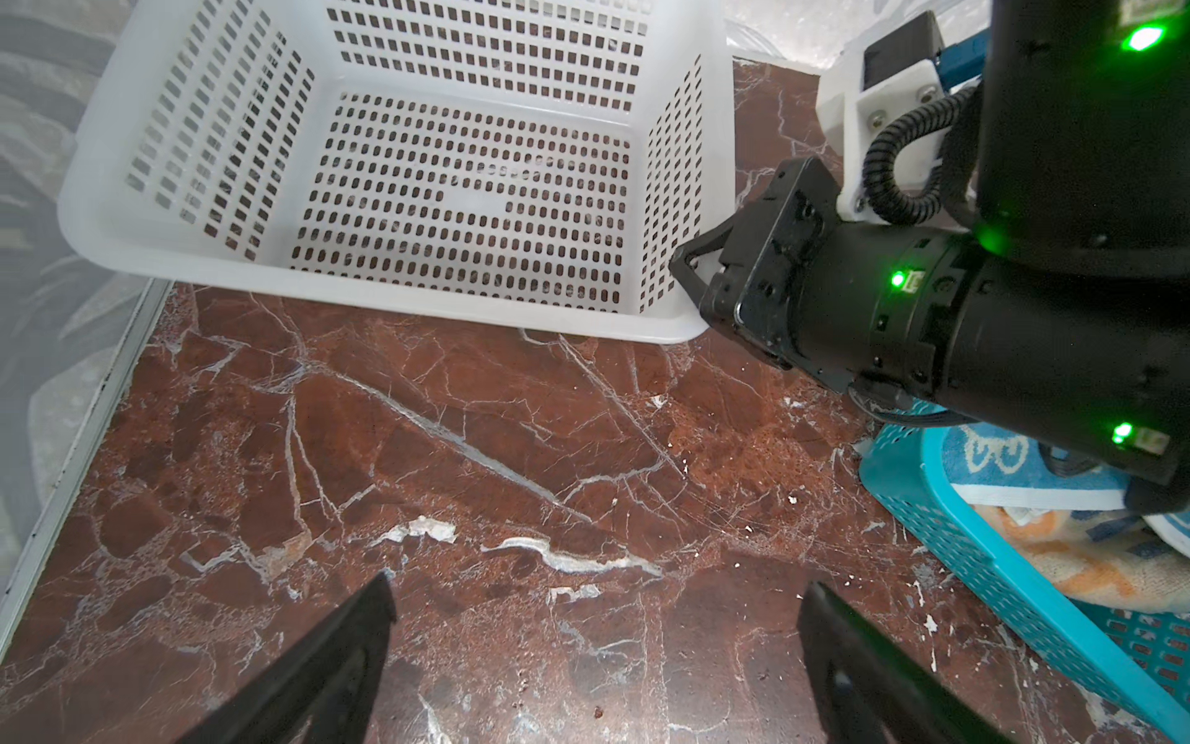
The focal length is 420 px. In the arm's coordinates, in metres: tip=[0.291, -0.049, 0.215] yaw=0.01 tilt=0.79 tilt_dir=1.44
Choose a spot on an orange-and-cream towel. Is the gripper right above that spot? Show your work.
Orange-and-cream towel: pixel (1088, 566)
Spot straight below the gripper: (549, 549)
Offset right in the picture ≈ 0.381 m
Offset up in the picture ≈ -0.017 m
Picture right, in the arm's axes = (cos(yaw), sin(yaw)) = (cos(0.01), sin(0.01)) = (1.000, 0.010)
Picture up, in the arm's axes = (-sin(yaw), cos(yaw)) = (-0.010, 1.000)
Move = offset right * picture right + offset up * picture up = 0.381 * (1.000, 0.010) + (-0.017) * (-0.010, 1.000) = (0.381, -0.013) m
New position = tip + move = (0.291, -0.049) + (0.381, -0.013) = (0.672, -0.062) m
Distance to move = sqrt(0.381^2 + (-0.013)^2) = 0.381 m
Lined up (within 0.02 m)? 0.381 >= 0.02, so no
